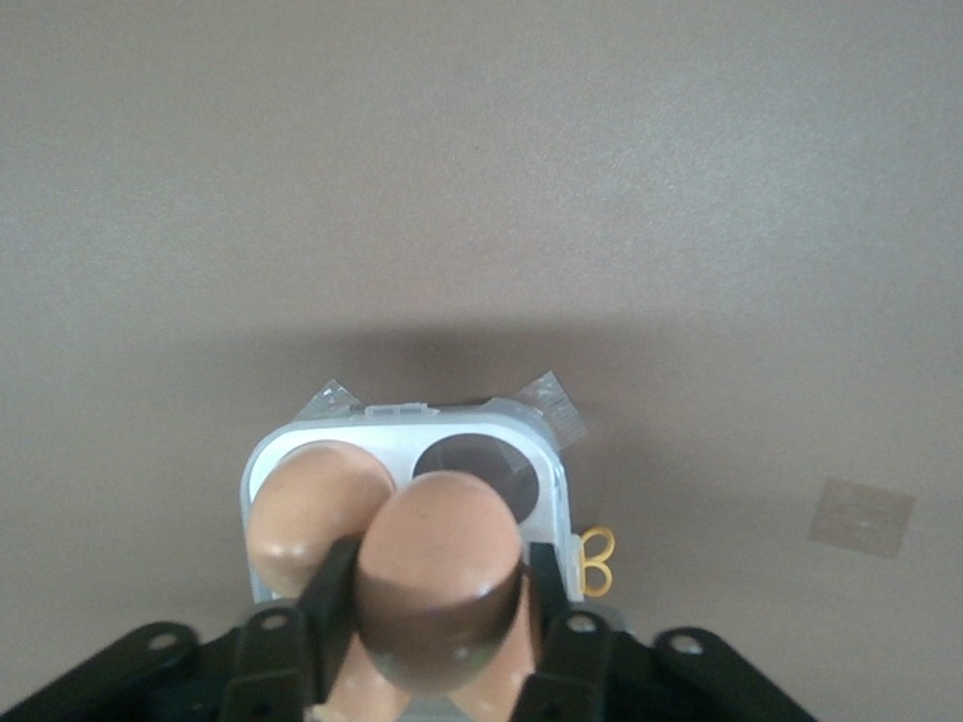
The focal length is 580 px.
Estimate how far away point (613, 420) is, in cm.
20.2
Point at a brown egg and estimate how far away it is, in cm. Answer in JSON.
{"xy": [440, 557], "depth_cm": 13.1}
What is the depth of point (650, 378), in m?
0.198
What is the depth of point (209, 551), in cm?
23.1
